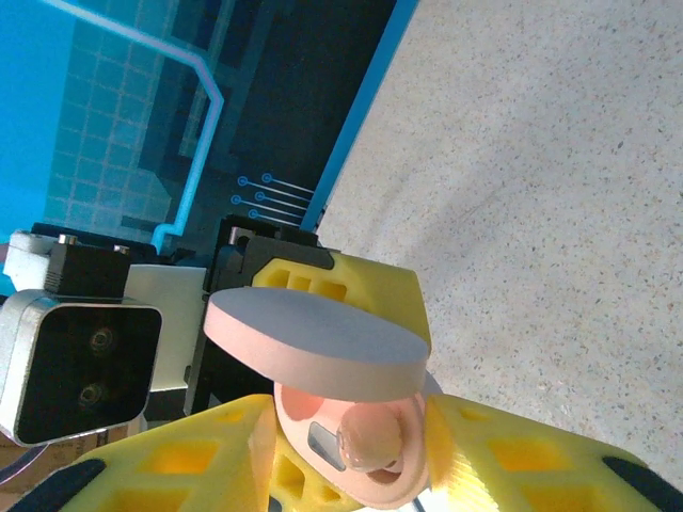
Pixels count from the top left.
Q: How far is the earbud from the end of the gripper fingers? Measure in centimetres. No need to be exact. Tell me briefly.
A: 1 centimetre from the fingertips.
